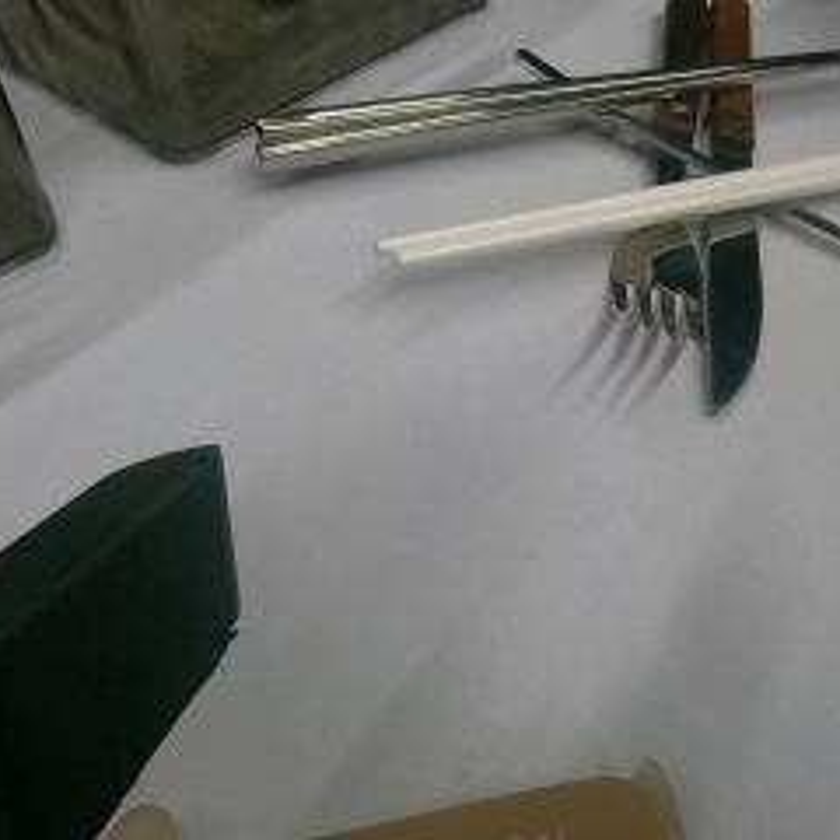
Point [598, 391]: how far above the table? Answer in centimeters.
0.0

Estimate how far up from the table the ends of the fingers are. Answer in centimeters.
4.2

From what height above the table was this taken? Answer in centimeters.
13.5

